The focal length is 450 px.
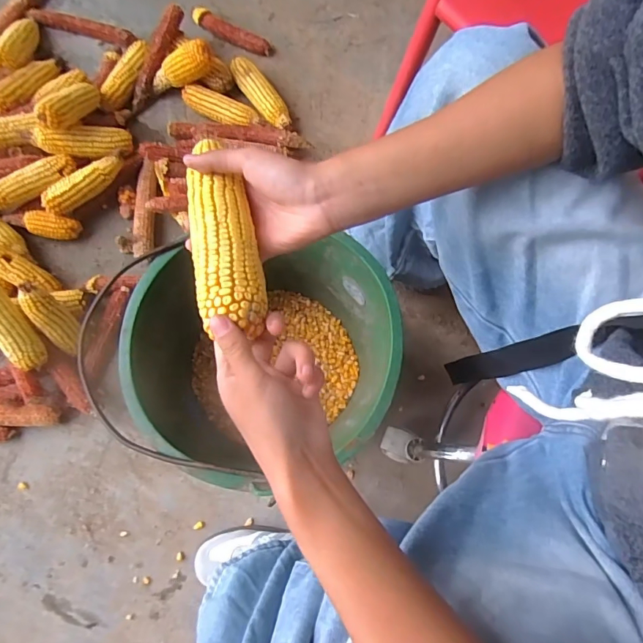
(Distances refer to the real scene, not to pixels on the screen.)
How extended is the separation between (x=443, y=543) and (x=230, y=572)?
278mm

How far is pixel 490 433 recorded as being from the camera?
1.706 feet

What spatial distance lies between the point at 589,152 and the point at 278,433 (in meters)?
0.282

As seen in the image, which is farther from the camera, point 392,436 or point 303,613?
point 392,436

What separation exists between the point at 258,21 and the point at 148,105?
27.8cm

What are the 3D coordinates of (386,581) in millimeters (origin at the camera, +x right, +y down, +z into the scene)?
(37, 148, 255)

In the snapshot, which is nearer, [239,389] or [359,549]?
[359,549]

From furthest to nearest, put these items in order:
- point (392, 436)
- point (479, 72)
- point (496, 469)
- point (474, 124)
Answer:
point (392, 436)
point (496, 469)
point (479, 72)
point (474, 124)

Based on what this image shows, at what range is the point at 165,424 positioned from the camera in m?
0.639

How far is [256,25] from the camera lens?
88.2 cm

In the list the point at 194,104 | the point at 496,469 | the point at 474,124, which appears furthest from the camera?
the point at 194,104

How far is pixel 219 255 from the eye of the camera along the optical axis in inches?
12.22

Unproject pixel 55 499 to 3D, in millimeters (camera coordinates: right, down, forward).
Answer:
(-405, 272, 682)

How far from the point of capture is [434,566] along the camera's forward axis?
13.28 inches

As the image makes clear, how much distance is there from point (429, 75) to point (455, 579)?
0.394 meters

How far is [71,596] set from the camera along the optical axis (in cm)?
65.3

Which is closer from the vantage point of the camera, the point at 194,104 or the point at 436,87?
the point at 436,87

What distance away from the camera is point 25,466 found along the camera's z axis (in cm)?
69.0

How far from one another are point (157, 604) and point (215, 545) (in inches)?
5.31

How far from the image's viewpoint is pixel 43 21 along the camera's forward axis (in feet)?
2.760

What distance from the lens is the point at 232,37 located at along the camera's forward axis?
85.9 cm

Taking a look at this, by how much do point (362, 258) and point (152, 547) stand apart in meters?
0.533

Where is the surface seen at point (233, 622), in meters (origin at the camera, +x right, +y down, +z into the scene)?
(-0.083, 0.287, 0.426)
